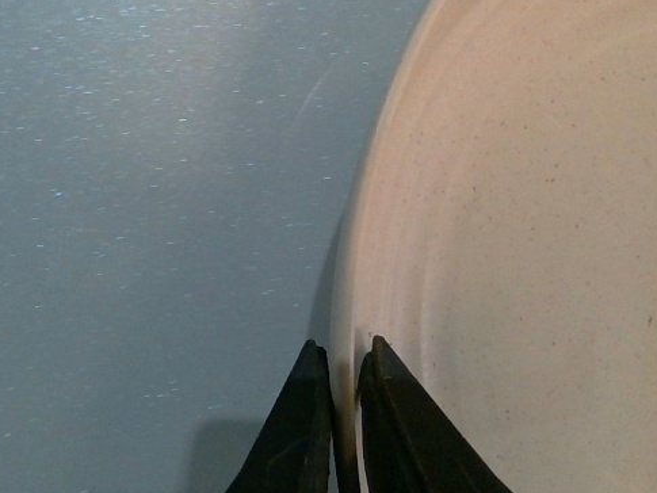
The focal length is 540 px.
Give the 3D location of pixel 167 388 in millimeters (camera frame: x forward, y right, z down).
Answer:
(134, -41, 36)

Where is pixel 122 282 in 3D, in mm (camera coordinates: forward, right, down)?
(131, -51, 9)

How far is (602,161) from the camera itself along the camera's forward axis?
135 mm

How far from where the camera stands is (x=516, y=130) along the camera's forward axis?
127 mm

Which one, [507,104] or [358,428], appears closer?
[358,428]

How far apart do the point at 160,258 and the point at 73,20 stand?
6.2 cm

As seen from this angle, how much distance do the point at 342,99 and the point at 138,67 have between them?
0.053m

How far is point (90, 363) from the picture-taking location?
129 millimetres

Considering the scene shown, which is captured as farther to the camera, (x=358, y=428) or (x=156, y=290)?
(x=156, y=290)

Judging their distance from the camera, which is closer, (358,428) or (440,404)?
(358,428)

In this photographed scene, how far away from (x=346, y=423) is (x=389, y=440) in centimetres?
1.3

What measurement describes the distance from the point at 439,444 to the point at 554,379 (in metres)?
0.064

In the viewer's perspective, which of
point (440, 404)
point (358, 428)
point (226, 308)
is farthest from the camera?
point (226, 308)

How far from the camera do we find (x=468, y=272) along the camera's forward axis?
4.72 inches

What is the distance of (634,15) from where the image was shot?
0.465 ft

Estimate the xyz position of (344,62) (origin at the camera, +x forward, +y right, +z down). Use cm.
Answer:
(14.6, 0.4, -4.9)

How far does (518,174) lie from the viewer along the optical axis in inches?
4.95

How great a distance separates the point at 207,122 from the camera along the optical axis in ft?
0.453

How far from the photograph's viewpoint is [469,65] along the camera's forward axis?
127 mm

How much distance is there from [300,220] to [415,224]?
36 millimetres

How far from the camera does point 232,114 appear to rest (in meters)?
0.140

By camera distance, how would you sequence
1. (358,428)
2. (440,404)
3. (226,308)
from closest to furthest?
1. (358,428)
2. (440,404)
3. (226,308)

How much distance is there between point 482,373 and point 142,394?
8.1cm
